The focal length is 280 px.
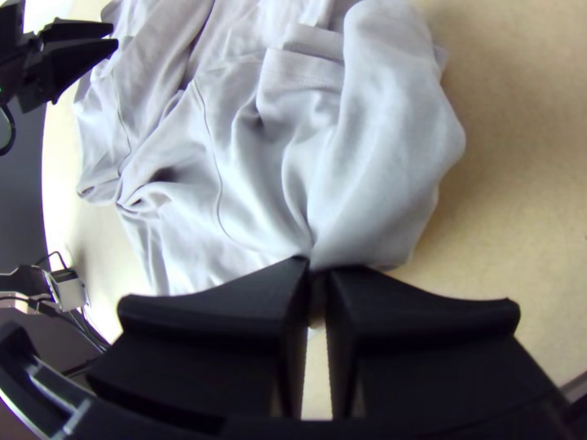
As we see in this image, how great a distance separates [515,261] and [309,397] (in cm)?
19.3

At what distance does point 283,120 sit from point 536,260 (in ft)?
0.564

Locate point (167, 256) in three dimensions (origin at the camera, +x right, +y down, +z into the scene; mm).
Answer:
(-109, 34, 225)

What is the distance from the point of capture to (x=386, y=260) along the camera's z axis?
0.099 meters

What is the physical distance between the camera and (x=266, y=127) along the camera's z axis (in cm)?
14.3

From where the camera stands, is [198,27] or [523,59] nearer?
[523,59]

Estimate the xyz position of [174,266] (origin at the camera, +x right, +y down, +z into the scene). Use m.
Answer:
(-0.100, 0.041, 0.220)

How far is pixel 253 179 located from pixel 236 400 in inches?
4.61

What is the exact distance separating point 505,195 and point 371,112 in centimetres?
10.4

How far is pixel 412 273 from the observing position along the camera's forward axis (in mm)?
158

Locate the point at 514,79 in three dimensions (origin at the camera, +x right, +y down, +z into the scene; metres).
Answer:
(0.129, -0.079, 0.109)

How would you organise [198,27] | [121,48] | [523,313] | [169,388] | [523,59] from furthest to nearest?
[121,48], [198,27], [523,313], [523,59], [169,388]

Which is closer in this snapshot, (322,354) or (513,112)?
(513,112)

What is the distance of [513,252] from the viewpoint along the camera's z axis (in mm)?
128

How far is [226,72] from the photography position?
0.521ft

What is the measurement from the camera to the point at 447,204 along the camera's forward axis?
5.61 inches

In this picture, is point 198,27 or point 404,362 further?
point 198,27

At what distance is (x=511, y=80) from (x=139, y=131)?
0.276 metres

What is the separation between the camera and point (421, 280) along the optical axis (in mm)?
156

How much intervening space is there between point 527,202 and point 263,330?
0.530 feet

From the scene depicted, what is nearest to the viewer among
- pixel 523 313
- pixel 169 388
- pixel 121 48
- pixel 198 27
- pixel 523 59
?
pixel 169 388

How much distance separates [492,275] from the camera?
0.136m

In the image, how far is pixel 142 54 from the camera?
17.7cm
